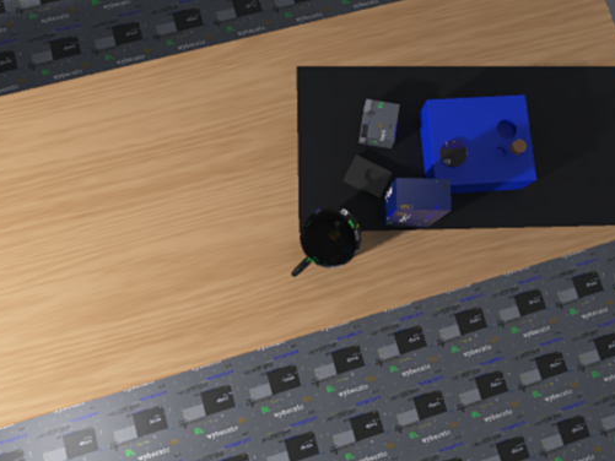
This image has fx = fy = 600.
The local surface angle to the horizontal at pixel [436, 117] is 1 deg.
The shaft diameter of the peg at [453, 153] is 4.5 centimeters.
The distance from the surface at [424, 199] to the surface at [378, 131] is 19.5 centimeters.
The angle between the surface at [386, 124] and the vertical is 90 deg.
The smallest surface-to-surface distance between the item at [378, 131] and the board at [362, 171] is 2.6 centimeters.
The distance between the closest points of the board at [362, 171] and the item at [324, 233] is 6.3 centimeters.
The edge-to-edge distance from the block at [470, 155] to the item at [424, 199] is 0.9 centimeters.
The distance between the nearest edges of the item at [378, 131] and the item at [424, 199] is 9.3 centimeters.
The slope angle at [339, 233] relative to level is 0 deg.
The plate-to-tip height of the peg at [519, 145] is 1.8 centimeters.
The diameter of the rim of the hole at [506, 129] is 3.5 centimeters.
